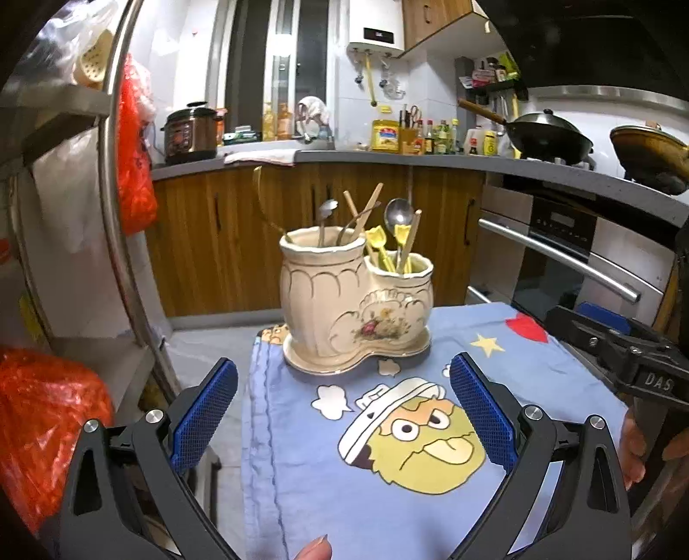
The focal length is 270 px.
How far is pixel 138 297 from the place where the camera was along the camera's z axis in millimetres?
356

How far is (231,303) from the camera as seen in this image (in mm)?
1158

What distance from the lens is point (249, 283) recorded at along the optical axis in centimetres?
113.7

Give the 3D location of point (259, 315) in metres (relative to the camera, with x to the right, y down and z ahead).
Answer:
(-0.413, 0.148, 1.223)

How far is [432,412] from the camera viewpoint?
0.241 meters

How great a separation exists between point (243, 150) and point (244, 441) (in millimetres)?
1562

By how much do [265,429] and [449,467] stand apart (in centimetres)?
17.2

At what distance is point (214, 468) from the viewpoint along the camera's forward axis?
1.893ft

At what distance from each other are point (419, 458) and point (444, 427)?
0.147 feet

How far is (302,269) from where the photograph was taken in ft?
0.768

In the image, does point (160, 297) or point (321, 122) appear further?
point (321, 122)

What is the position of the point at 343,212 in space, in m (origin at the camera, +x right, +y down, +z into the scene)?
(-0.007, -0.307, 1.104)

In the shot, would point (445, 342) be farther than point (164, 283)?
No

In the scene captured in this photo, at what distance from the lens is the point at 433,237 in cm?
99.2

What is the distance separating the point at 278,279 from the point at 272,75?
1.373 m

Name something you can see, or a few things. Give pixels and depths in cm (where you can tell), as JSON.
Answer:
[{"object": "small steel spoon", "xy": [325, 215]}, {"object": "light-blue cartoon-print cloth", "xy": [387, 495], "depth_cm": 16.1}, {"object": "cream two-compartment ceramic utensil holder", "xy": [355, 297], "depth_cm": 24.8}]

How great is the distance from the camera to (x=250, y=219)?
1.020 metres
